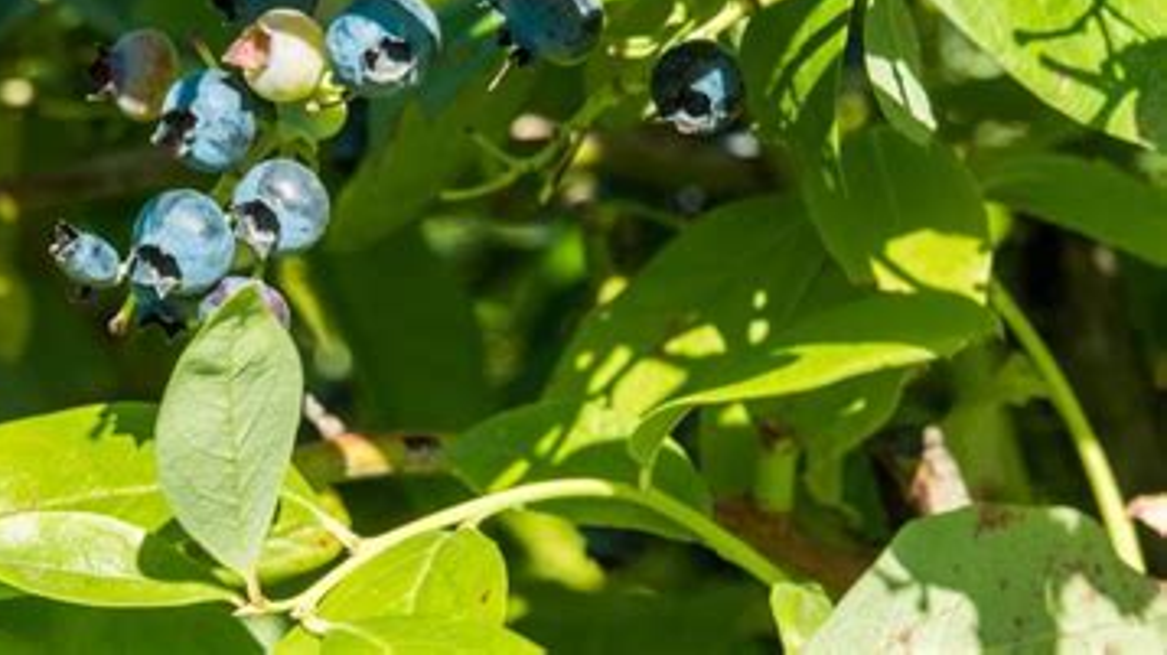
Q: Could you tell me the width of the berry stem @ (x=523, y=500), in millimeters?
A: roughly 2 millimeters
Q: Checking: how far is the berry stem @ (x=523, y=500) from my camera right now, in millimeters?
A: roughly 552 millimeters
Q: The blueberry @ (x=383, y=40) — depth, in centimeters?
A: roughly 52.7 centimeters
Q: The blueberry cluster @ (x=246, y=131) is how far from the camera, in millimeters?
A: roughly 534 millimeters
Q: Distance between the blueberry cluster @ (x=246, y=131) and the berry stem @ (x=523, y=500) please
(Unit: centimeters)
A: roughly 5.7 centimeters
